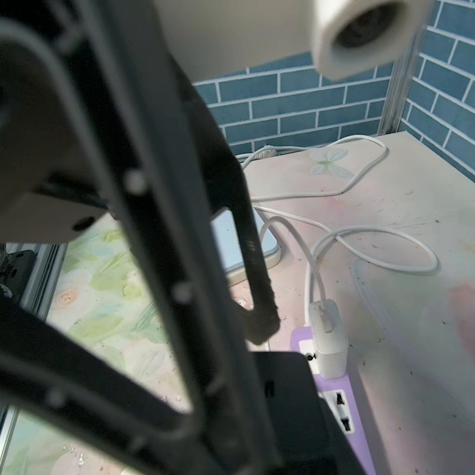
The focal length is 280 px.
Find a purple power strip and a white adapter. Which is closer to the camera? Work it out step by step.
Purple power strip: at (343, 379), depth: about 26.2 cm
White adapter: at (327, 327), depth: about 23.0 cm
Compare the depths: 23.0 < 26.2
Answer: white adapter
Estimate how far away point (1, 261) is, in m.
0.414
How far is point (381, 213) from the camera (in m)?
0.460
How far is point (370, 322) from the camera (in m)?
0.333
